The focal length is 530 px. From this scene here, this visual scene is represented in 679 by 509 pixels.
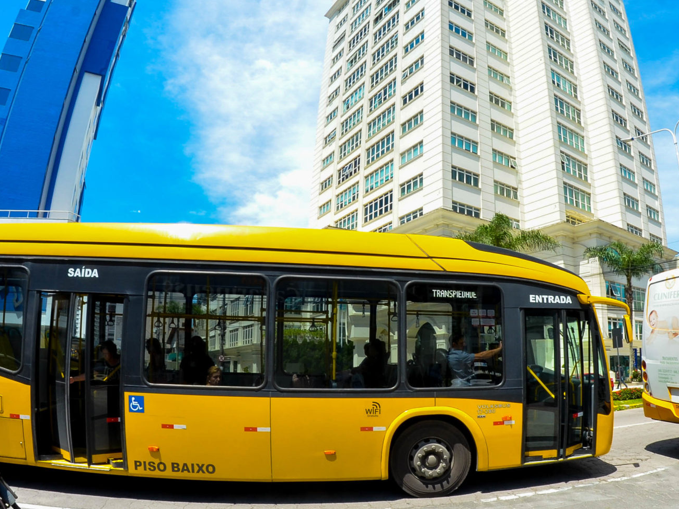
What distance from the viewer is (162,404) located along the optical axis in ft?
22.3

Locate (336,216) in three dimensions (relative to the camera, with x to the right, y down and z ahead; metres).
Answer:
(0.30, -3.55, 51.72)

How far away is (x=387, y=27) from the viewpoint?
51252 millimetres

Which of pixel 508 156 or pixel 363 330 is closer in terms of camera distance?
pixel 363 330

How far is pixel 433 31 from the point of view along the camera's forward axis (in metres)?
43.8

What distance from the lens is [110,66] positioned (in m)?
53.6

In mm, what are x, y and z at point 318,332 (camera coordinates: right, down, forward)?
(-197, 994, 6725)

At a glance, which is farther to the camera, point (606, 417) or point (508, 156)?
point (508, 156)

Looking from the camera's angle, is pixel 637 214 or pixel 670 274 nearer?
pixel 670 274

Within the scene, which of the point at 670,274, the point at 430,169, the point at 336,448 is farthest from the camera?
the point at 430,169

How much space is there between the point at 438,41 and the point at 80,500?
42804mm

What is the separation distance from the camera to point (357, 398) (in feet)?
21.6

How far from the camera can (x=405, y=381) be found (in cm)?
663

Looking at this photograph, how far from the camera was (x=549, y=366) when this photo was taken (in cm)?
690

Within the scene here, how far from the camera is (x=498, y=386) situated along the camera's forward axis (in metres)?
6.68

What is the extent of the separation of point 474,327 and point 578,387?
1.87 meters

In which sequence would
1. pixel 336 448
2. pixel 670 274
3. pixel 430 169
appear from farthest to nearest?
pixel 430 169
pixel 670 274
pixel 336 448

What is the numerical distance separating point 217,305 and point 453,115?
122 ft

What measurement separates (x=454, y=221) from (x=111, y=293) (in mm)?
32446

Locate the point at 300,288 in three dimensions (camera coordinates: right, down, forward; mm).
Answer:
(-423, 454, 6856)

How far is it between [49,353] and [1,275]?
4.07 feet

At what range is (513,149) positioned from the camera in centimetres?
4401

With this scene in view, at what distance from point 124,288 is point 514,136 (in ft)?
141
